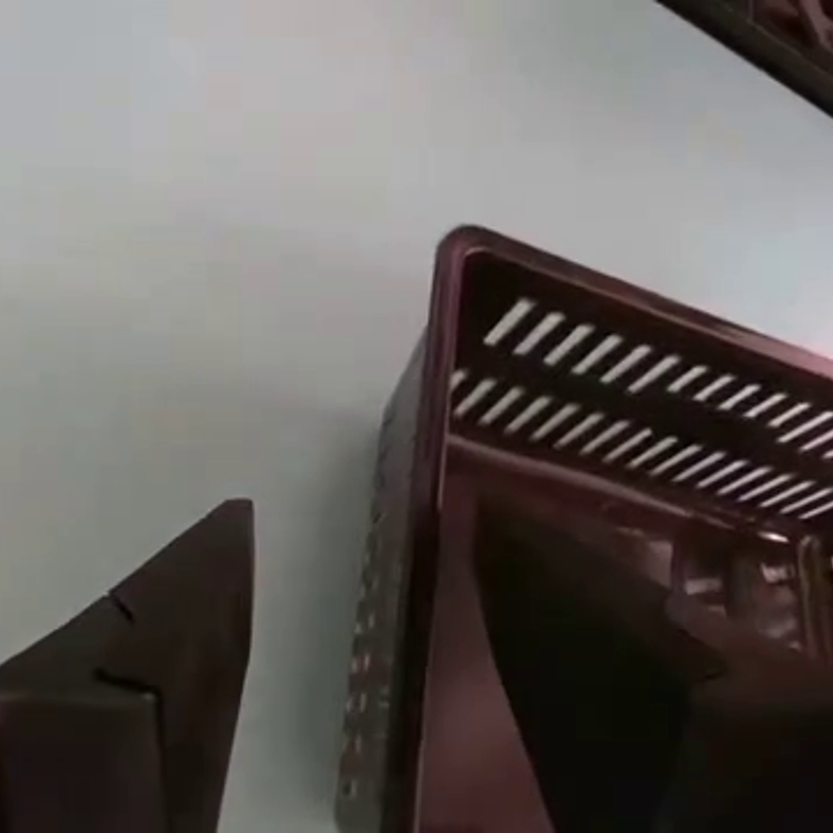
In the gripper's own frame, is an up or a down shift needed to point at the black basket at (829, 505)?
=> Shift down.
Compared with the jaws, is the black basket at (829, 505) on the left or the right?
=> The black basket at (829, 505)? right.
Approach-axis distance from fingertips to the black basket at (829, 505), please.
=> Roughly 64 millimetres.
